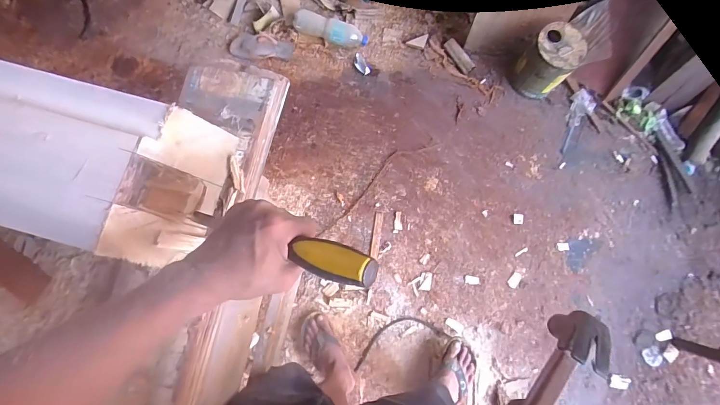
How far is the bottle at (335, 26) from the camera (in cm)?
139.7
